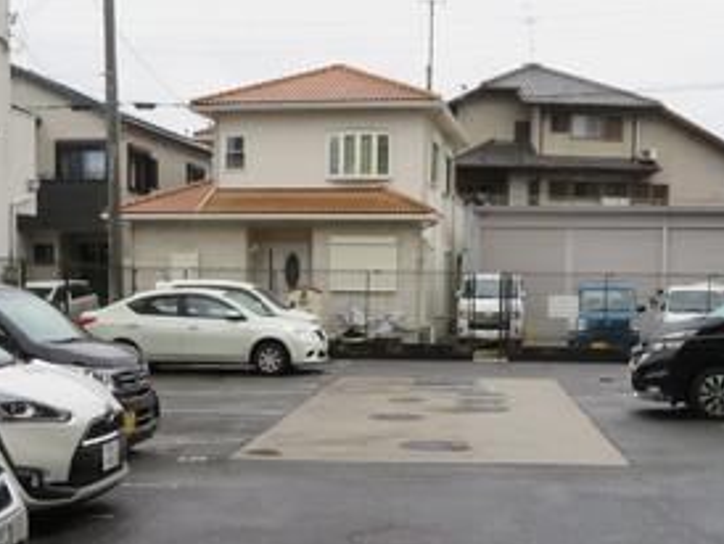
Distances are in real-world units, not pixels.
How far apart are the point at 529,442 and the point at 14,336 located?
517 cm

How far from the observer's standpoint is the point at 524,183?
139 feet

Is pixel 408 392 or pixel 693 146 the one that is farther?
pixel 693 146

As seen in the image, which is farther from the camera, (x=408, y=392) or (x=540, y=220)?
(x=540, y=220)

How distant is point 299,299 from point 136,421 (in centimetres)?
1642

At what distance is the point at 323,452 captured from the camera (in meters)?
10.9

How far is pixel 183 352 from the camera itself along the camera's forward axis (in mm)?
19708

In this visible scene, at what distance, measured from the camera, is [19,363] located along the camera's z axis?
818 centimetres

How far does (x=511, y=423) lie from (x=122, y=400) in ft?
17.0

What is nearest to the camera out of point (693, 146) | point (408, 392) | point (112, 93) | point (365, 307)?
point (408, 392)

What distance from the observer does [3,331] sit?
32.9ft

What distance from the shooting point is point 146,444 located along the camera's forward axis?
11.3 metres

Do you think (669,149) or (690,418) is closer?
(690,418)

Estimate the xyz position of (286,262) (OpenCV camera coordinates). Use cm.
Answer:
(-183, -20, 2816)

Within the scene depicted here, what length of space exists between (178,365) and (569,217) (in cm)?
1527

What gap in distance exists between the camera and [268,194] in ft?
95.0

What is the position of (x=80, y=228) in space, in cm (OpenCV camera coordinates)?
(-845, -128, 3498)

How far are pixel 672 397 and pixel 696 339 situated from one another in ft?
2.42

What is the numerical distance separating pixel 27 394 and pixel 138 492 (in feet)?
6.04

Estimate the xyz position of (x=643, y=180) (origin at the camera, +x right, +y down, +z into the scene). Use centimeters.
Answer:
(1034, -330, 4306)

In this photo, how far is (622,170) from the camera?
41.8 m

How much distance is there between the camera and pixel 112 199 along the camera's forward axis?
22244mm

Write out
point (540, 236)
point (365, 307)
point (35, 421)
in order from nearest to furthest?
point (35, 421), point (365, 307), point (540, 236)
